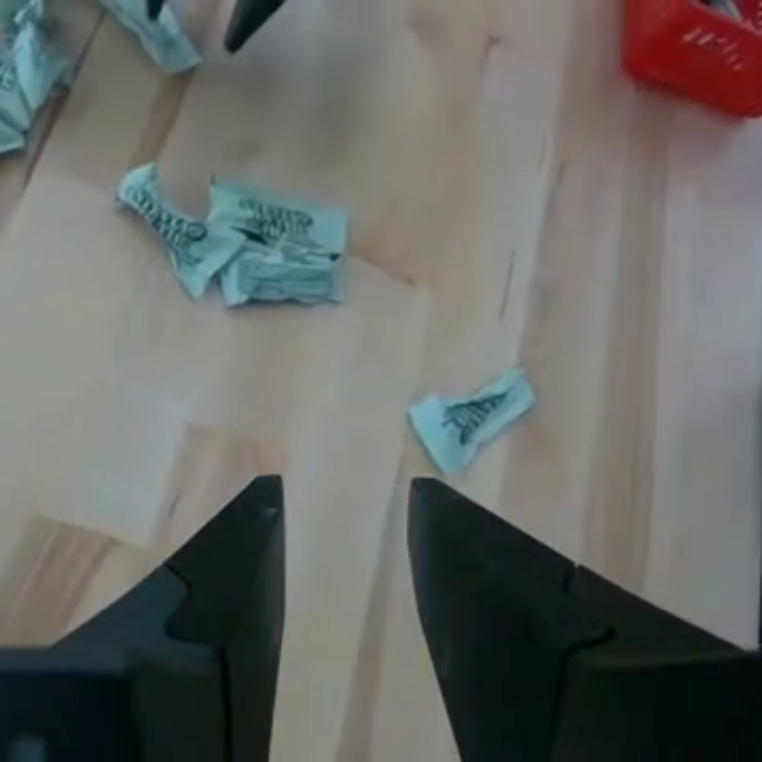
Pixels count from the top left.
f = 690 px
> Could you tell me how far to the left or right the red bin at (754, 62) is from the fingers?
[a] left by 22.7 cm [b] right by 22.7 cm
b
> Robot self-check: advance 60 cm in gripper direction; still short of the red bin?
[a] No [b] Yes
a
> Give the up/down error between the gripper's forward axis and the red bin, measured in the wrist camera view.
[a] up by 9.3 cm [b] down by 9.3 cm
a
